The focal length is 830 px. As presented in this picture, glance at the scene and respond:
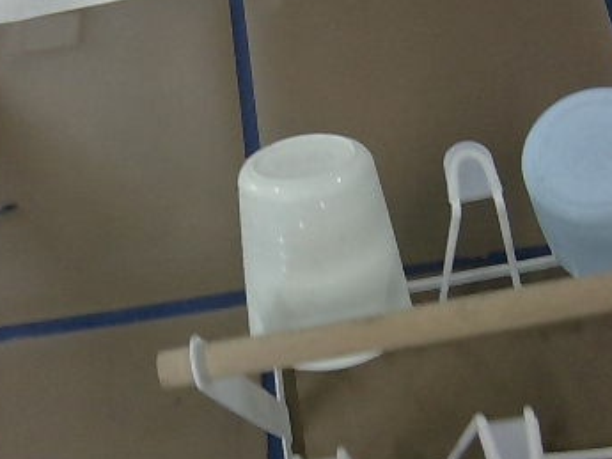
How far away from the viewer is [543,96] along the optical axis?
496mm

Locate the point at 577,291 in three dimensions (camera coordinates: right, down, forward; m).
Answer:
(0.092, 0.021, 0.283)

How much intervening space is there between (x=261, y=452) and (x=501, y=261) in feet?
0.561

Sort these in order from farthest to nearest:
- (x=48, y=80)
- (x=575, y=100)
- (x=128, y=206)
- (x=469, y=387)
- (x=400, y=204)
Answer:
(x=48, y=80) → (x=128, y=206) → (x=400, y=204) → (x=469, y=387) → (x=575, y=100)

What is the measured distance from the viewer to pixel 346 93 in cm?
52.2

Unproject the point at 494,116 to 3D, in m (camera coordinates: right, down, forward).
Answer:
(0.113, -0.068, 0.498)

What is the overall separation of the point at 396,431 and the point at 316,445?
44mm

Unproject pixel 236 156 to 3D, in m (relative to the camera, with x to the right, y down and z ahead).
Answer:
(-0.044, -0.046, 0.522)

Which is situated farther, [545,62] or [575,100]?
[545,62]

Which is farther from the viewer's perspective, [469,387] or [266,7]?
[266,7]

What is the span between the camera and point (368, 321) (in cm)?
29.1

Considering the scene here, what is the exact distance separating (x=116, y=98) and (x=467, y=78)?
0.763 ft

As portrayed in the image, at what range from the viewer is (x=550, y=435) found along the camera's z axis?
0.431 meters

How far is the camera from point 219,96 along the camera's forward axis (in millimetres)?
539

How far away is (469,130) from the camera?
1.634 ft

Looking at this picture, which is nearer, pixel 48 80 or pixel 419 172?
pixel 419 172

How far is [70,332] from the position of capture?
1.651ft

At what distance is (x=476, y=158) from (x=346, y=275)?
0.231ft

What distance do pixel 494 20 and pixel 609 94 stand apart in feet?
0.697

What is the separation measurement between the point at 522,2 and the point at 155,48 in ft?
0.802

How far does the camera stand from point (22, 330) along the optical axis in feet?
1.673

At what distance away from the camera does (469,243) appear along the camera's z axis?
1.557ft

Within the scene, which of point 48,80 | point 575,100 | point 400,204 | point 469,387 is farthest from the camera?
point 48,80
